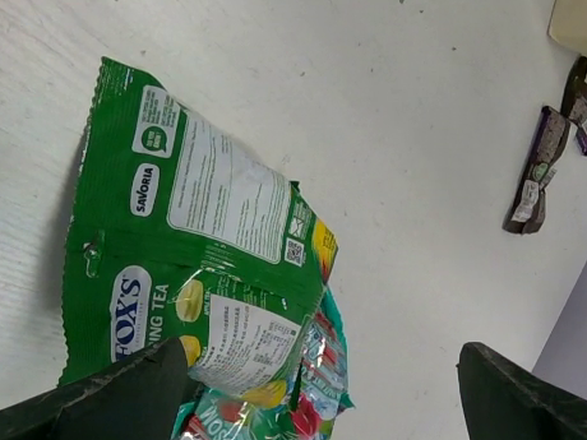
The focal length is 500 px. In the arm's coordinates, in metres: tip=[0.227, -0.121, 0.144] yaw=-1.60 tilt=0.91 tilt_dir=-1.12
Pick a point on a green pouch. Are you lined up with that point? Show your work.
Green pouch: pixel (195, 285)
Spot straight below the gripper: (172, 273)
Offset right in the picture ≈ 0.007 m
Offset up in the picture ≈ -0.007 m
Picture right, in the arm's axes = (cos(yaw), sin(yaw)) = (cos(-1.60), sin(-1.60)) = (-0.029, -1.000)
Picture up, in the arm's axes = (-sin(yaw), cos(yaw)) = (1.000, -0.029)
Move = offset right * picture right + offset up * picture up = 0.007 * (-0.029, -1.000) + (-0.007) * (1.000, -0.029) = (-0.007, -0.007) m
Target = tip + move = (0.227, -0.121) + (-0.007, -0.007) = (0.220, -0.128) m
Distance to move = sqrt((-0.007)^2 + (-0.007)^2) = 0.010 m
Lined up (within 0.02 m)? 0.010 < 0.02, so yes
